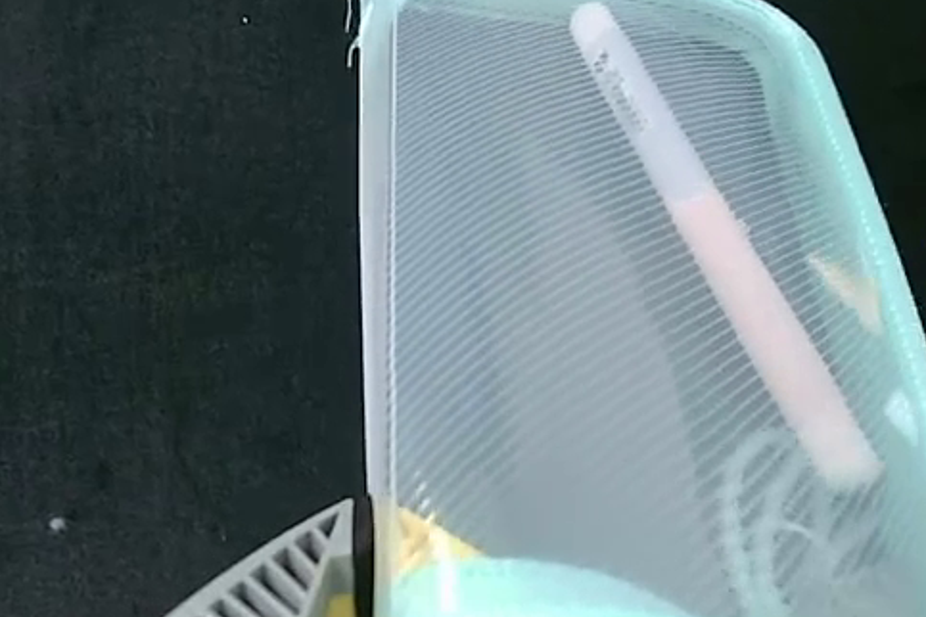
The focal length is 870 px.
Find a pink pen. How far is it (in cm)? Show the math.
Pixel: (737, 288)
Opposite edges: (577, 10), (861, 485)
Span in the image = sqrt((861 - 577)**2 + (485 - 10)**2) = 553 px
Real span ~ 12.2 cm
Depth = focal length * real span / span in the image = 870 * 12.2 / 553 = 19.2 cm
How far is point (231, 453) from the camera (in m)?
0.241
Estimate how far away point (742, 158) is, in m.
0.201
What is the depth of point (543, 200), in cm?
18.7
